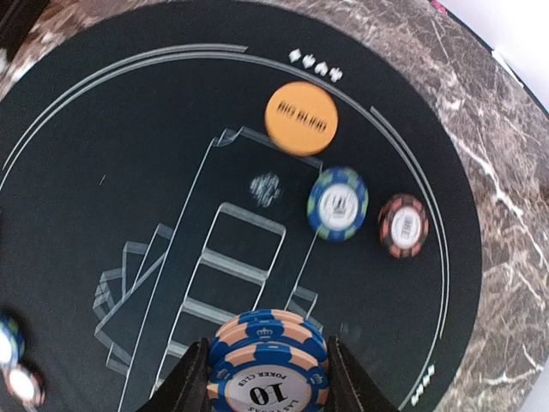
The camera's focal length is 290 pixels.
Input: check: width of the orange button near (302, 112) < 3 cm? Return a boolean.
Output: false
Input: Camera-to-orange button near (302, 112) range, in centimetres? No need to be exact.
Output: 19 cm
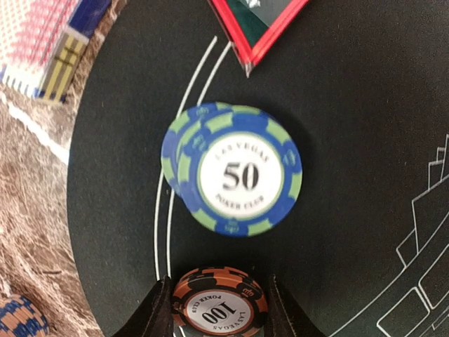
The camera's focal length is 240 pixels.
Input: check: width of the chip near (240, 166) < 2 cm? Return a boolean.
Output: false
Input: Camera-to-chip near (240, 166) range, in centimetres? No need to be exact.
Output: 7 cm
